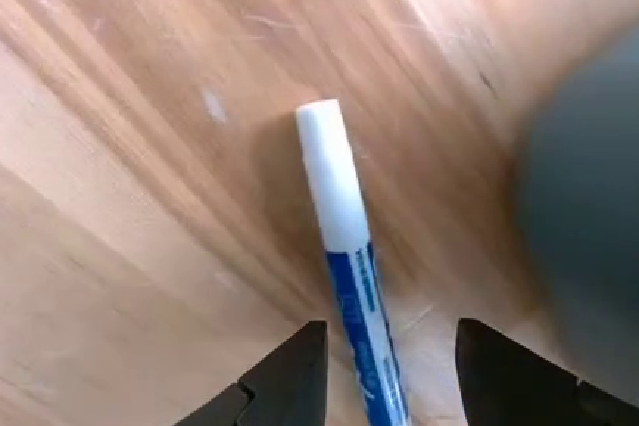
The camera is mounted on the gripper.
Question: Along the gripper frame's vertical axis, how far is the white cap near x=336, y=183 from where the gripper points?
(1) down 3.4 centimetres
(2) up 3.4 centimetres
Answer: 2

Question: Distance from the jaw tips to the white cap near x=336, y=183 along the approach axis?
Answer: 0.6 centimetres

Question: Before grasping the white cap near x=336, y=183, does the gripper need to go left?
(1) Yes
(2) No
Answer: 1

